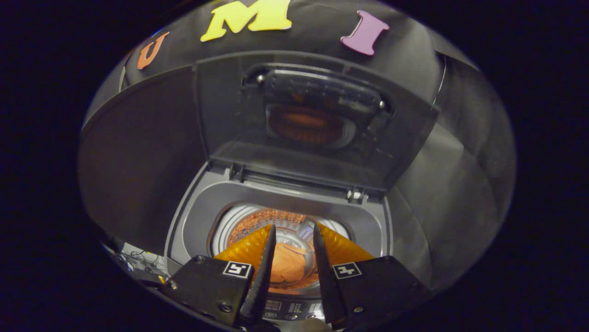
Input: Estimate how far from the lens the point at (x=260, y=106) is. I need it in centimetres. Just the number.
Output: 17.9
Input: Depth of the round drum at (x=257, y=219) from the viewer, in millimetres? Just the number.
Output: 267
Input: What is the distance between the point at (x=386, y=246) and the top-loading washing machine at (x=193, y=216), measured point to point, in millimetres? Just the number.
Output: 330
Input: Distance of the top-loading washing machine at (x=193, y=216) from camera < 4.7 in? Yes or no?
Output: no
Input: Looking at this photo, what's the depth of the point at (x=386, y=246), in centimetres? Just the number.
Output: 18.0
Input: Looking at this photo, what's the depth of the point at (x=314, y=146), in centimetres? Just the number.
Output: 21.8
